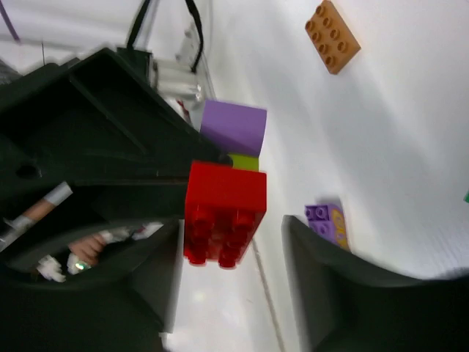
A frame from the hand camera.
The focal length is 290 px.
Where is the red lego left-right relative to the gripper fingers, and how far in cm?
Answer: left: 0.3 centimeters
